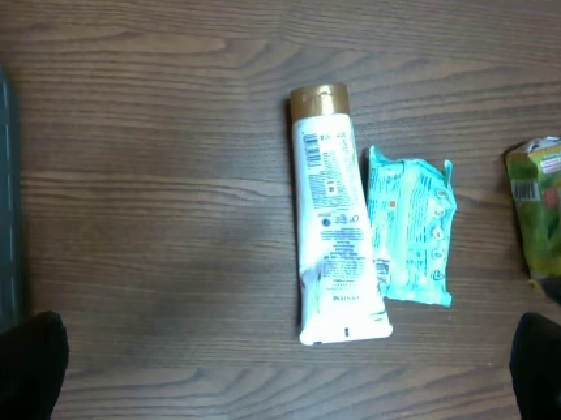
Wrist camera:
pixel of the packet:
[557, 205]
